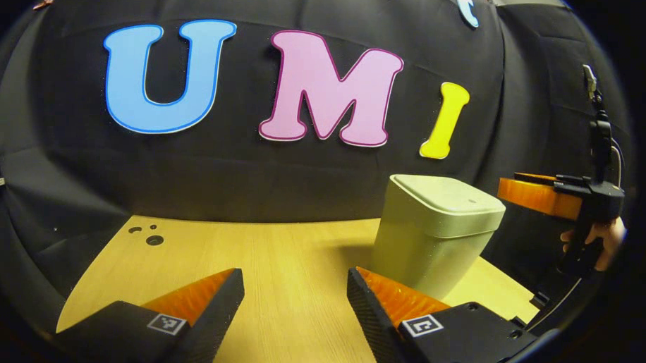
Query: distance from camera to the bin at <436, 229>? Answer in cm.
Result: About 29.4 centimeters from the camera.
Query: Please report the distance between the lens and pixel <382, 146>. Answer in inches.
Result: Its depth is about 24.3 inches.
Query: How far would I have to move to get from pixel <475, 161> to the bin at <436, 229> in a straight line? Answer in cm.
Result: The distance is about 68.5 centimeters.
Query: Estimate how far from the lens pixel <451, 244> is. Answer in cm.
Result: About 30.2 centimeters from the camera.
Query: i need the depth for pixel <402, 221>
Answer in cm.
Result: It's roughly 37.5 centimeters from the lens.
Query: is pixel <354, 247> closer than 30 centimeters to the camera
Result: Nope.
